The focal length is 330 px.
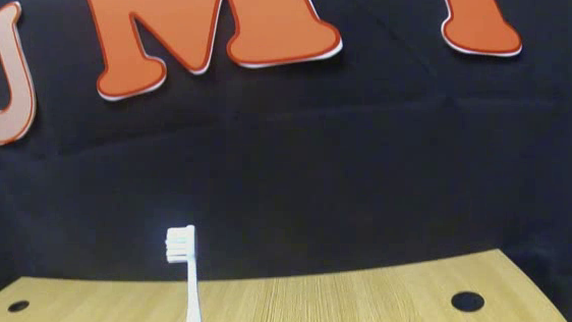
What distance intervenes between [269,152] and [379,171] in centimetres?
15.5

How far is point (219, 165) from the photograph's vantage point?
0.45m

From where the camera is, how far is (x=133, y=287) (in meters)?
0.48

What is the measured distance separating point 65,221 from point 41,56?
0.35m

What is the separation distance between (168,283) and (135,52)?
427mm

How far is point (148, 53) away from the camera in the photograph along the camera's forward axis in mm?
397

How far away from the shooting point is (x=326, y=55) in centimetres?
39.9

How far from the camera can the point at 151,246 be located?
1.614 ft

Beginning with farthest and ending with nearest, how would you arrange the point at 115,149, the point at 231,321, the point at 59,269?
1. the point at 59,269
2. the point at 115,149
3. the point at 231,321

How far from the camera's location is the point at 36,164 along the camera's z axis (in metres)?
0.45

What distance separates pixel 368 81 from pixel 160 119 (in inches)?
11.37

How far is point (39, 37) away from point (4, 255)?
548 mm

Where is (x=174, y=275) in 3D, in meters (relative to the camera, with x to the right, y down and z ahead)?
(-0.186, 0.225, 0.506)

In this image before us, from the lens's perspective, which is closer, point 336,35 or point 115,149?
point 336,35

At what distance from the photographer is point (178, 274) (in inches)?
19.92

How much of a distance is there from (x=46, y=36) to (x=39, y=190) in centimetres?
32.3

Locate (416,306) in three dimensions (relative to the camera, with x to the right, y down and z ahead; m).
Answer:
(0.190, 0.199, 0.371)

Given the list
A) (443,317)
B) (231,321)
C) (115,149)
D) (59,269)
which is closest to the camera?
(443,317)

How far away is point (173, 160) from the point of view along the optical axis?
1.464ft

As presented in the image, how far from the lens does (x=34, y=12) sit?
36.6 centimetres

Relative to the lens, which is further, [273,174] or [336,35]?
[273,174]

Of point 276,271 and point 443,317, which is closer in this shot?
point 443,317

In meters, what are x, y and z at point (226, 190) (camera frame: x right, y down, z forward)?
(-0.084, 0.047, 0.457)
